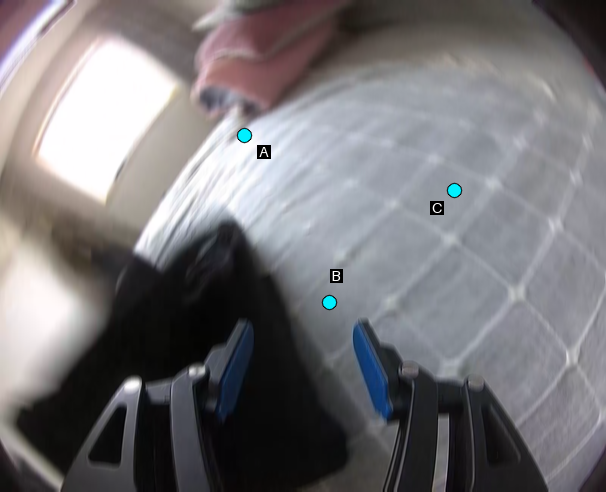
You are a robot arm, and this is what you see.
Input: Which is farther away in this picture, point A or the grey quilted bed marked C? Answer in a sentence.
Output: Point A lies farther out.
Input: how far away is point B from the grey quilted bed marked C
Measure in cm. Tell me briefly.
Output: Roughly 16.1 cm in a straight line.
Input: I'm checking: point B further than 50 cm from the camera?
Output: No
